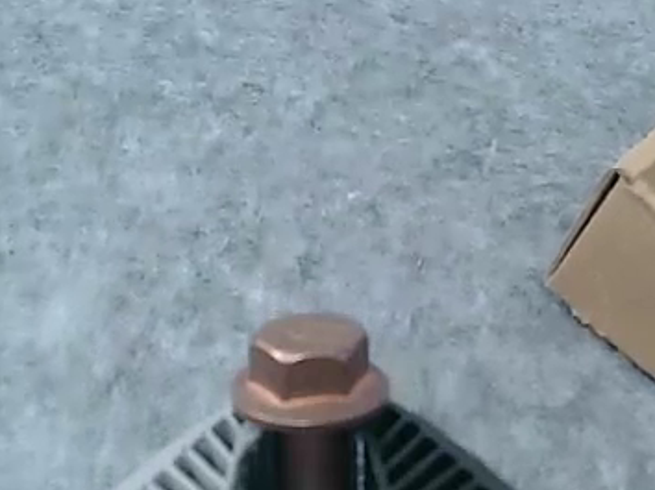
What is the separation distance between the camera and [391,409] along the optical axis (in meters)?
0.118

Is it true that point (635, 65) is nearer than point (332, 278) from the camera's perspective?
No

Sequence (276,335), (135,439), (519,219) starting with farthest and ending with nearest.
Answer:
(519,219) → (135,439) → (276,335)

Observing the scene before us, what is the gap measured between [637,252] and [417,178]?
0.208ft

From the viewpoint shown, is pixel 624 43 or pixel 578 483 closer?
pixel 578 483

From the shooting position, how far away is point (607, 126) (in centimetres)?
24.0

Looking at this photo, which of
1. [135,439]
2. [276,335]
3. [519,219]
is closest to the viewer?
[276,335]

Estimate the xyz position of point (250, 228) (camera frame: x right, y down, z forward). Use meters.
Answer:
(-0.018, -0.004, 0.198)

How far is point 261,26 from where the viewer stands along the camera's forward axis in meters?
0.248

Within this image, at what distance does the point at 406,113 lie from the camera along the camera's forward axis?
23.2 cm

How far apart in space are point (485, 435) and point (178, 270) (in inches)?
2.99

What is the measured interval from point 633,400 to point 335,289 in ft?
0.233

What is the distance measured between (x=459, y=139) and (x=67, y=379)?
0.393ft

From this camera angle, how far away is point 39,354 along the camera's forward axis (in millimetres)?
170

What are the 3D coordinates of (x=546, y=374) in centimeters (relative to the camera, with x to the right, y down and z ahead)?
(4.9, 2.9, 18.1)

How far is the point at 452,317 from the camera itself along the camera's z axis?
18.8 centimetres

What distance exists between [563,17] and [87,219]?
0.542ft

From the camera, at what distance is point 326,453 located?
112 millimetres

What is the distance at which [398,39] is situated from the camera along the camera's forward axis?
9.94 inches

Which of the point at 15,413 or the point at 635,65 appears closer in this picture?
the point at 15,413

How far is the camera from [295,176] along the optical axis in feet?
0.691

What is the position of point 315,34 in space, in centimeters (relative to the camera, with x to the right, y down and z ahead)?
(-0.3, -6.0, 24.9)
